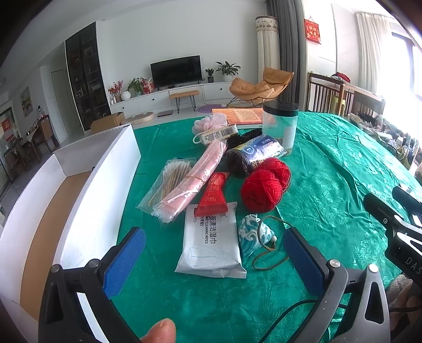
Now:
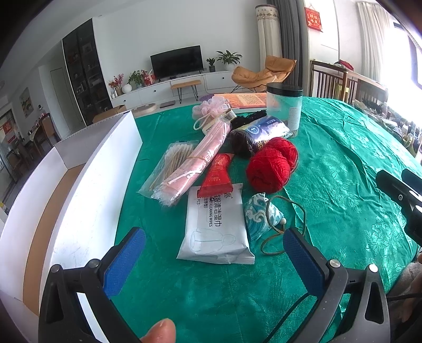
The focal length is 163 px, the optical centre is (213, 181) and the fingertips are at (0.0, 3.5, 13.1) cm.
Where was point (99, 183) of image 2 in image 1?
[101, 198]
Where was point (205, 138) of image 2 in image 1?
[202, 157]
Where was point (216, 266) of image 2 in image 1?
[211, 279]
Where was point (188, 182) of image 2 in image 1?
[186, 201]
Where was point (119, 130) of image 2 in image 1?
[119, 145]
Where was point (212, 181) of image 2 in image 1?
[208, 201]
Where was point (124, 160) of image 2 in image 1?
[124, 174]
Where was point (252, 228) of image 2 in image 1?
[245, 246]
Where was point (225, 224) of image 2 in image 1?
[220, 242]
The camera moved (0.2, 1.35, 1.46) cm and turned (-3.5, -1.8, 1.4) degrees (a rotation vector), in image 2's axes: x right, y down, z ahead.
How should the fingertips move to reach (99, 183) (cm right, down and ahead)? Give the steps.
Match in image 1: (101, 198)
Lens distortion: large, but it mostly cancels out here
With the camera's turn undone = (101, 198) rotated by (3.5, 1.8, -1.4) degrees = (109, 190)
Parallax in x = 109 - 99 = 10 px
Pixels from centre = 109 - 213 = -104 px
Depth = (focal length * move right - pixels from centre * move ahead) / parallax = (163 * 0.2 - (-104) * 1.46) / 10 = (32.6 - (-151.84)) / 10 = 184.44 / 10 = 18.4 cm
Right of the camera ~ -15.6 cm
Down from the camera ~ 0.3 cm
From the fingertips = (right, down, depth) - fingertips = (-15.6, 0.3, 18.4) - (0.0, 3.5, 13.1) = (-15.6, -3.2, 5.3) cm
Between the fingers? no
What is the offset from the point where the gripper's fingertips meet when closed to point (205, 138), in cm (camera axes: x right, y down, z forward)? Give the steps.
Match in image 1: (202, 157)
Lens distortion: small
With the camera's turn undone = (202, 157) rotated by (3.5, 1.8, -1.4) degrees = (206, 147)
Parallax in y = 147 - 138 = 9 px, too small to triangulate
Depth by eye ~ 26.0 cm
Right of the camera = (x - centre x) * depth / focal length = (205 - 213) * 26.0 / 163 = -1.3 cm
Down from the camera = (y - centre y) * depth / focal length = (138 - 181) * 26.0 / 163 = -6.9 cm
From the fingertips = (right, down, depth) - fingertips = (-1.3, -6.9, 26.0) - (0.0, 3.5, 13.1) = (-1.3, -10.4, 12.9) cm
Between the fingers? no
